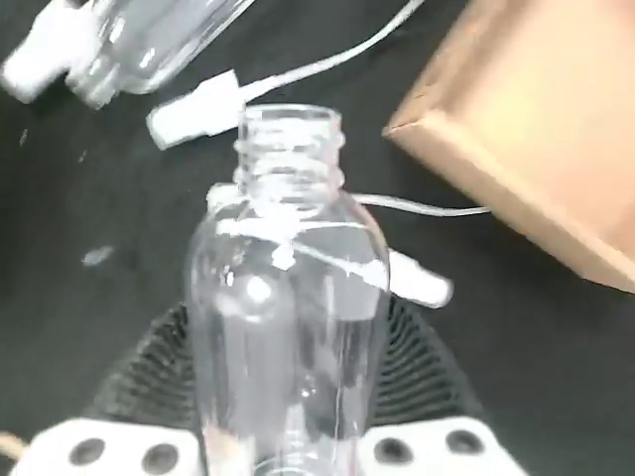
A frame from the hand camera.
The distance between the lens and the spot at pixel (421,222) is 247 mm.
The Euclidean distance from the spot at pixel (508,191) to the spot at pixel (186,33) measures 166 mm.
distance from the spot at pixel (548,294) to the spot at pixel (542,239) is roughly 42 mm
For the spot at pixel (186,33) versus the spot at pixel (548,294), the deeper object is the spot at pixel (548,294).
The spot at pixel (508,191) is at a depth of 203 mm.
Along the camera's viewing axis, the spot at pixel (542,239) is 240 mm out.
